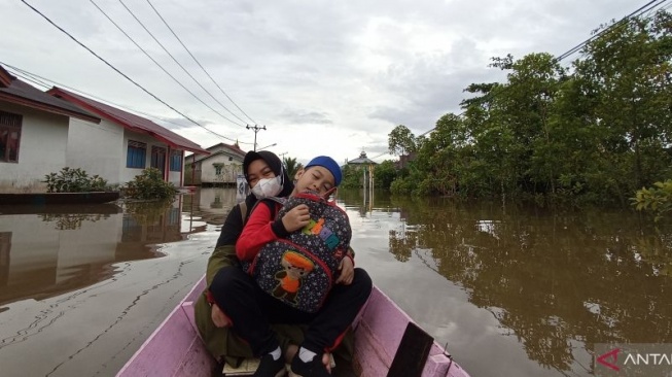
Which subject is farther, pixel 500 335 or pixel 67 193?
pixel 67 193

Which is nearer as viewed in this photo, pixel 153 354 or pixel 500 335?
pixel 153 354

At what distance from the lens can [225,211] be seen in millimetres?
12656

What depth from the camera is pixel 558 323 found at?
3.39m

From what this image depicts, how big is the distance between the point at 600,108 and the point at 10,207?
17933 millimetres

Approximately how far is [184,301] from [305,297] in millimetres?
902

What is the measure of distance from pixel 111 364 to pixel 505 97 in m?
18.8

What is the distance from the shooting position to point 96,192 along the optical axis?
12227 mm

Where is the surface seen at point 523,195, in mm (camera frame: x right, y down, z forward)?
(9994, 357, 20219)

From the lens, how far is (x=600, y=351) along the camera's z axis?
2846 mm

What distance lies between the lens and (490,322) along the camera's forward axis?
11.2ft

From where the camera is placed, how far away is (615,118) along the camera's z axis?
12.3 meters

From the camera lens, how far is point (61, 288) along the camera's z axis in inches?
154

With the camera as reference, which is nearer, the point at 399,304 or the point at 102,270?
the point at 399,304

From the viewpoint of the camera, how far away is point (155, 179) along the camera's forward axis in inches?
625

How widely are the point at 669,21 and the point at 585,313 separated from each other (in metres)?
13.3

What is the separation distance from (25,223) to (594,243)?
1120 cm

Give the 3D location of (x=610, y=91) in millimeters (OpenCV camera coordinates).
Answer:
(8821, -3122, 12164)

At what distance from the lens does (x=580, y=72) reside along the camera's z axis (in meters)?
13.4

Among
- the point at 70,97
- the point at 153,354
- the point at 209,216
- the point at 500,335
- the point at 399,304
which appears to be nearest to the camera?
the point at 153,354

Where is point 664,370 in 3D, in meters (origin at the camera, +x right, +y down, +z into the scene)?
(2.24, 1.24, 2.59)

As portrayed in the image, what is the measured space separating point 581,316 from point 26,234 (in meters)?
8.18

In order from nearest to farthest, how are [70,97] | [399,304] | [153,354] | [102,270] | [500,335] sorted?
1. [153,354]
2. [500,335]
3. [399,304]
4. [102,270]
5. [70,97]
